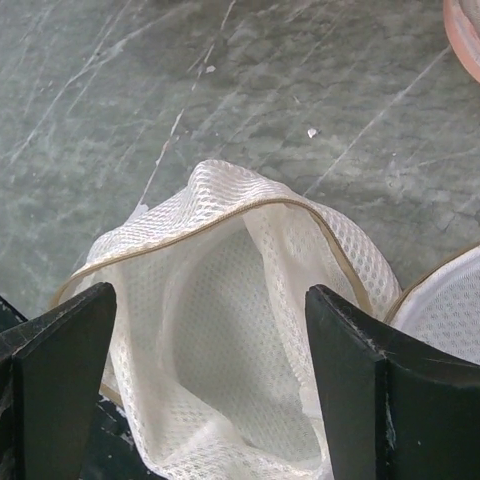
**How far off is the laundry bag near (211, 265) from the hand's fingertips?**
approx. 0.148 metres

